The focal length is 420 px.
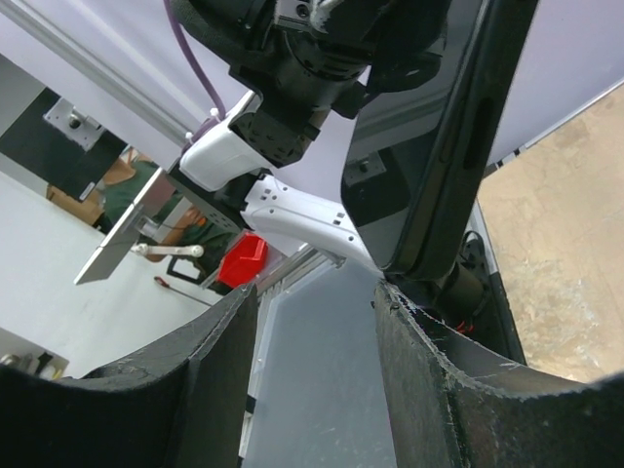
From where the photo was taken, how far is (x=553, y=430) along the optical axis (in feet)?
0.136

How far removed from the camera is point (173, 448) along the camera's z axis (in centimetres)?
6.7

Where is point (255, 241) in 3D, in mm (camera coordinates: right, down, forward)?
(-183, 24, 1390)

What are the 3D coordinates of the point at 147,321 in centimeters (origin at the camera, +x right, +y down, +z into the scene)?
(-107.1, 56.9, 275.8)

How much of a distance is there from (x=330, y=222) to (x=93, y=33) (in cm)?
57.1

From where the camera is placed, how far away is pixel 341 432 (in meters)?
0.569

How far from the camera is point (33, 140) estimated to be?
3.340ft

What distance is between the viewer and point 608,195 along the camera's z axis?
1.531ft

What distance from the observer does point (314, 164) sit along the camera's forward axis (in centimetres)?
75.9

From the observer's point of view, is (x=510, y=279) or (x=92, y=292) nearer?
(x=510, y=279)

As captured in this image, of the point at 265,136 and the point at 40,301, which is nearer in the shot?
the point at 265,136

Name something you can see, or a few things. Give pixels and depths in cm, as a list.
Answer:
- phone (427, 146): 12.0 cm

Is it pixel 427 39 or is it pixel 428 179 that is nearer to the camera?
pixel 428 179

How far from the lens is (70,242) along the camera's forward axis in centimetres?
270.1

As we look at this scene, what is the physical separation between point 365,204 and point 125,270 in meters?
2.992

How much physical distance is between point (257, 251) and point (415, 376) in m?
1.268

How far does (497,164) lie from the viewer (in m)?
0.690

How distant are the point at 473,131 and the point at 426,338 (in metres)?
0.057
